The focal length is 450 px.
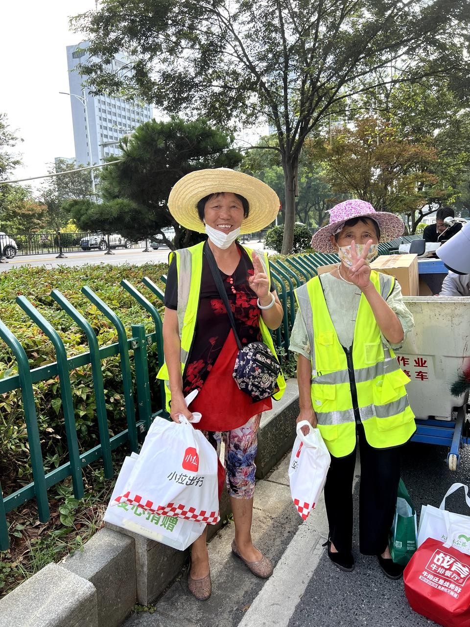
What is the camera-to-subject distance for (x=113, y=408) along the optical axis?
8.29 ft

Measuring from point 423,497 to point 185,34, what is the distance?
11.0 meters

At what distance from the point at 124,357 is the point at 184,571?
1.13 meters

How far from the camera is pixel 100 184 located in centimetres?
1070

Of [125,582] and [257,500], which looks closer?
[125,582]

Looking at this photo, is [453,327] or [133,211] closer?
[453,327]

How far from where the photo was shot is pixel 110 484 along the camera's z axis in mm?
2307

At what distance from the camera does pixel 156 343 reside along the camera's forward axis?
269 centimetres

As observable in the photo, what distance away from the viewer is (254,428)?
7.13 ft

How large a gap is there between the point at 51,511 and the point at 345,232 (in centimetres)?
189

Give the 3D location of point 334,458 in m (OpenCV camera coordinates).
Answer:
(0.47, 0.69, 2.14)

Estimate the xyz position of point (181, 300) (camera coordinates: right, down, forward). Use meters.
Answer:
(-0.24, -0.06, 2.00)

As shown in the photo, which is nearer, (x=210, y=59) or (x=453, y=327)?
(x=453, y=327)

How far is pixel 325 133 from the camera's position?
55.3 ft

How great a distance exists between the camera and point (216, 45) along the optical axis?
433 inches

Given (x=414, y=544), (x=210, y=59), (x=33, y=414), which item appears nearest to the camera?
(x=33, y=414)

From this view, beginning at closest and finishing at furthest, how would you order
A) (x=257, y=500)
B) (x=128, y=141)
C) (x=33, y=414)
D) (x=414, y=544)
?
1. (x=33, y=414)
2. (x=414, y=544)
3. (x=257, y=500)
4. (x=128, y=141)

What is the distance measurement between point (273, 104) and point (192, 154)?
429 centimetres

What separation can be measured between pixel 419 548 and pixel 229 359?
1.19 metres

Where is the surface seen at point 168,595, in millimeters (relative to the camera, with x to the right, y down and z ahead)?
(-316, 1334, 2127)

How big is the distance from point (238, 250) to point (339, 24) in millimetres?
10588

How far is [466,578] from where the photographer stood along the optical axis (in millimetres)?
1829

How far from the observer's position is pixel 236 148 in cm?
997
